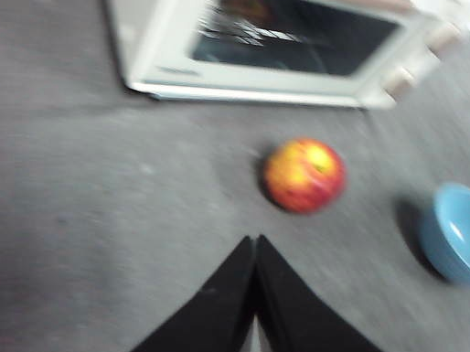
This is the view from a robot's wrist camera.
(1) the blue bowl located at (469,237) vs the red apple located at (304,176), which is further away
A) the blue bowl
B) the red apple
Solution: A) the blue bowl
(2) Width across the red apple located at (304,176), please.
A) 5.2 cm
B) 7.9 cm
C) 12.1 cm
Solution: B) 7.9 cm
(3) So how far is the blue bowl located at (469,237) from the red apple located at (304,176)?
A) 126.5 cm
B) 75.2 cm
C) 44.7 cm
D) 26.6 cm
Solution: D) 26.6 cm
